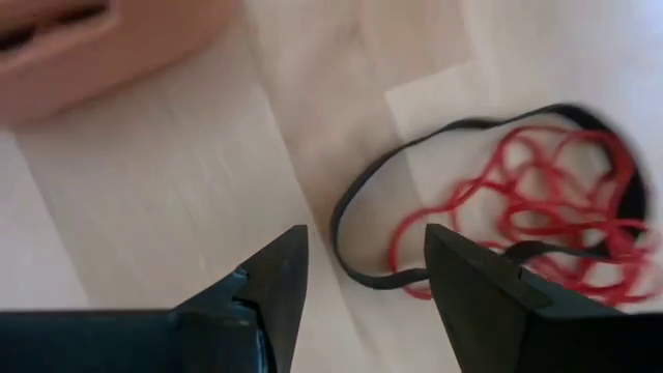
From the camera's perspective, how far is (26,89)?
95 millimetres

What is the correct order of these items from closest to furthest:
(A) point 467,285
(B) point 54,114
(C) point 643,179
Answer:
1. (A) point 467,285
2. (B) point 54,114
3. (C) point 643,179

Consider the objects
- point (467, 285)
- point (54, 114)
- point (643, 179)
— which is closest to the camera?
point (467, 285)

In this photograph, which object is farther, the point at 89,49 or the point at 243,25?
the point at 243,25

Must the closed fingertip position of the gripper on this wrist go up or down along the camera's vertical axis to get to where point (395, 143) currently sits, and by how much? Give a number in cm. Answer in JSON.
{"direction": "up", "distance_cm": 3.7}

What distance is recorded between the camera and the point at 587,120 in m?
0.16

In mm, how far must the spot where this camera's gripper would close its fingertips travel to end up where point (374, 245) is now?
37

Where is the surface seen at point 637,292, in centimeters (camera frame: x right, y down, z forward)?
(15.0, 5.3, 16.3)

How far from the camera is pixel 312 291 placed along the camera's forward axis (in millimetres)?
142

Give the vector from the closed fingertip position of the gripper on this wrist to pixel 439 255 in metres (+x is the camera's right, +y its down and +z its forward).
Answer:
(0.019, 0.000, -0.018)

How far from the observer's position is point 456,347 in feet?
0.28

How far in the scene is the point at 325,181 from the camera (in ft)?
0.47

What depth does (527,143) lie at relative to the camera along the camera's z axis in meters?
0.15

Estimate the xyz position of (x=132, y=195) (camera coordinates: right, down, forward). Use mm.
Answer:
(-78, 4, 131)

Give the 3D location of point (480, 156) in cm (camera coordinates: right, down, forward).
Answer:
(6.8, -1.3, 15.2)

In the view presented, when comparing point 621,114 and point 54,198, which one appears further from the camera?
point 621,114

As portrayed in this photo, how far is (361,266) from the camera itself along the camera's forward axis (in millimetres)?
144

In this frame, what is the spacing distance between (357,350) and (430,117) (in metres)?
0.11

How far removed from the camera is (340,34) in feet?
0.47

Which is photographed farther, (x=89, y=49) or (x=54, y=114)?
(x=54, y=114)

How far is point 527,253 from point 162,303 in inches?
6.14

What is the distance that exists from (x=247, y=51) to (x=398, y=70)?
0.06 metres

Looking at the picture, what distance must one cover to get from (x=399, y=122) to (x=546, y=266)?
3.75 inches

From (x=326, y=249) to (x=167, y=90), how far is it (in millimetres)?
90

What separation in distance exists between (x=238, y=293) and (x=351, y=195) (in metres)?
0.09

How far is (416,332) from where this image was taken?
0.489 ft

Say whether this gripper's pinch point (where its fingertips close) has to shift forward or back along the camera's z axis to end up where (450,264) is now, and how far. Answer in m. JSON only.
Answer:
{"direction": "back", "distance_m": 0.024}
